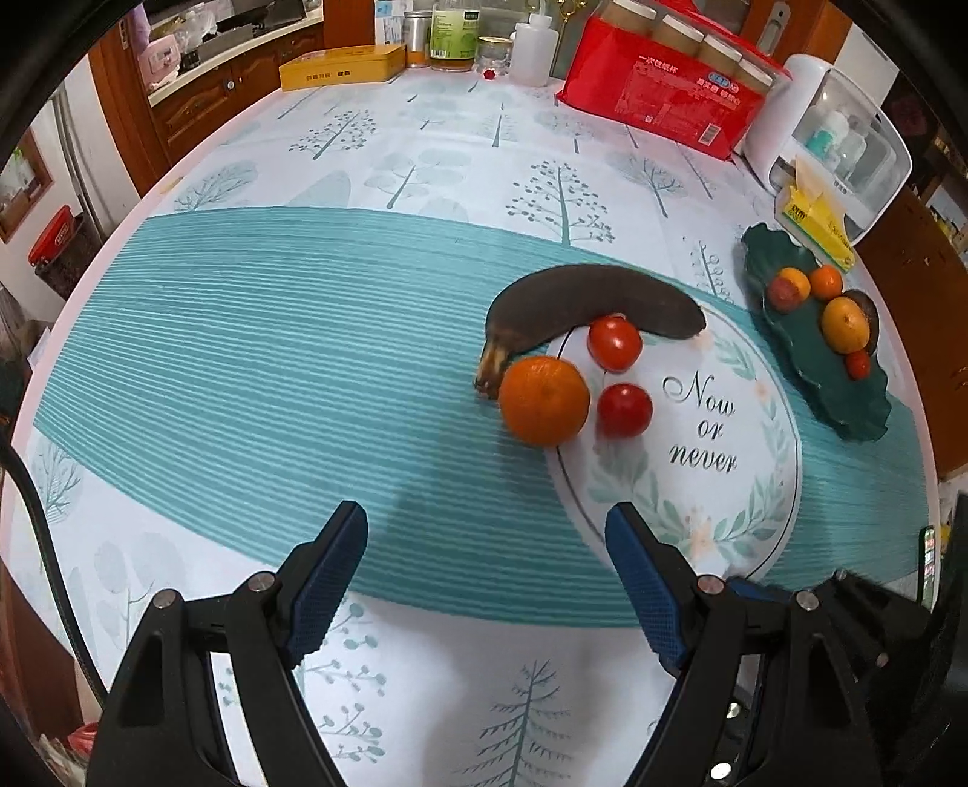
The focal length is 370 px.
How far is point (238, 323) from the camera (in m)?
0.180
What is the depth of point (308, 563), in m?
0.079
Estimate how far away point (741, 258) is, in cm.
27.1
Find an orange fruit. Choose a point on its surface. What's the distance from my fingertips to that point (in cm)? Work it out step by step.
Where the fingertips would meet: at (481, 507), depth ≈ 13.1 cm
Orange fruit: at (542, 397), depth ≈ 14.8 cm
Forward = object depth - fingertip depth = 14.8 - 13.1 = 1.7 cm
Right of the fingertips ≈ 2.5 cm
Down from the fingertips ≈ -4.0 cm
Straight-line distance = sqrt(forward^2 + right^2 + down^2) = sqrt(1.7^2 + 2.5^2 + (-4.0)^2) = 5.0 cm
